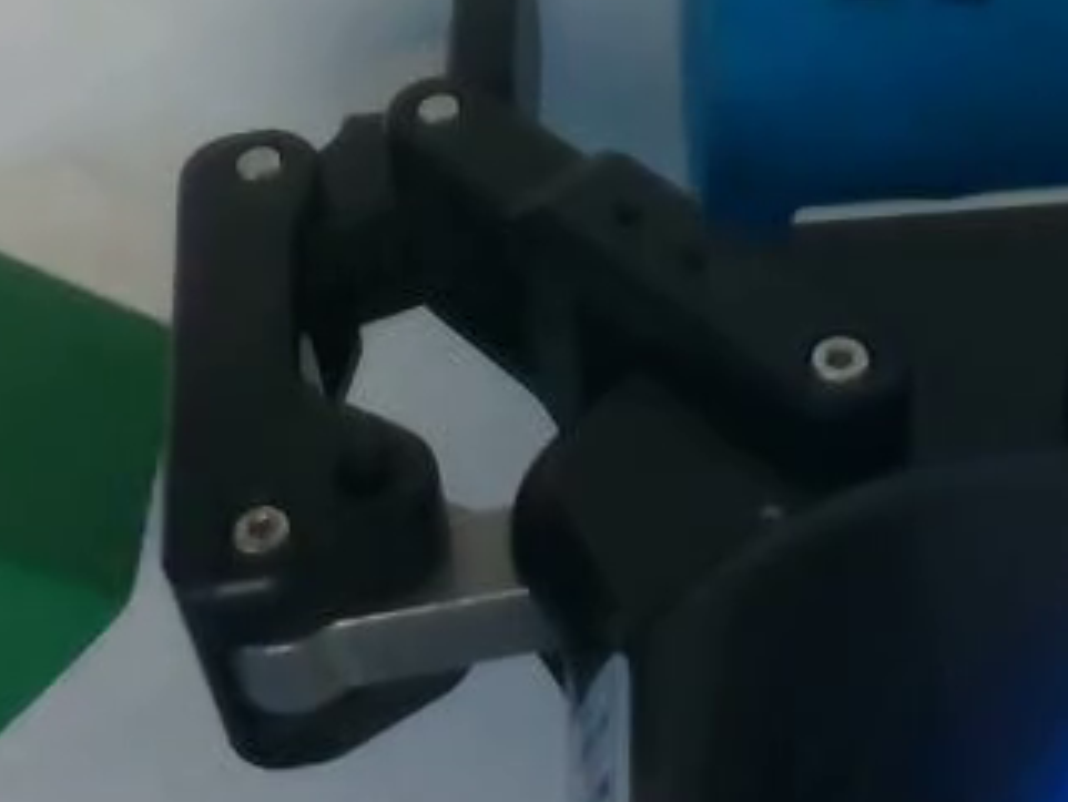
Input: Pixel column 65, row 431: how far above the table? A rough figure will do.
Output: 26mm
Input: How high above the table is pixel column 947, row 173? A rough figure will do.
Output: 53mm
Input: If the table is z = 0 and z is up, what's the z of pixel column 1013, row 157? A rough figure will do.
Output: 52mm
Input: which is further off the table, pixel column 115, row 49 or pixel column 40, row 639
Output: Pixel column 40, row 639
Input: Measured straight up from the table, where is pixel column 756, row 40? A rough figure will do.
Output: 53mm
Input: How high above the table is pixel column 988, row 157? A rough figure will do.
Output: 52mm
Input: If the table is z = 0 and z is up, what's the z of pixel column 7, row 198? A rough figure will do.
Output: 0mm
